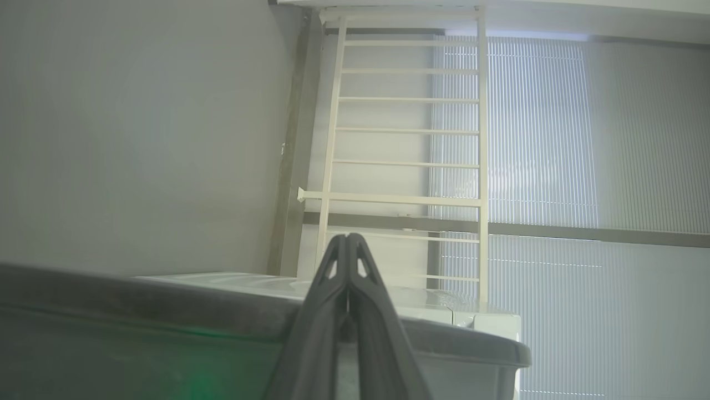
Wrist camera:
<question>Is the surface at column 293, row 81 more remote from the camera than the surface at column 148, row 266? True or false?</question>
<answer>true</answer>
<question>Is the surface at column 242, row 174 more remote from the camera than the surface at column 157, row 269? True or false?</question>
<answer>true</answer>
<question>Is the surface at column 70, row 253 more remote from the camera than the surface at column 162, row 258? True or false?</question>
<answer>false</answer>
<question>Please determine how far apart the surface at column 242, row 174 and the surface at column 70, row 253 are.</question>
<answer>Roughly 47.1 centimetres.</answer>
